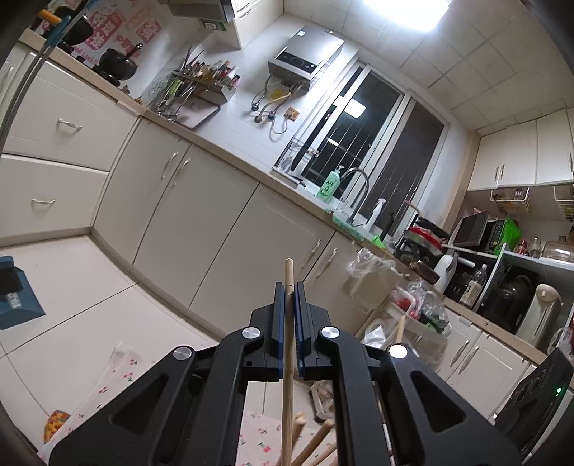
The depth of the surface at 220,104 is 135.7 cm.
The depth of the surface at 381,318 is 82.1 cm.
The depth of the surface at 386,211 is 154.0 cm.
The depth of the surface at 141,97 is 117.4 cm.
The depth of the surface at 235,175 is 88.9 cm.
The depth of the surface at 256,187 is 89.4 cm.
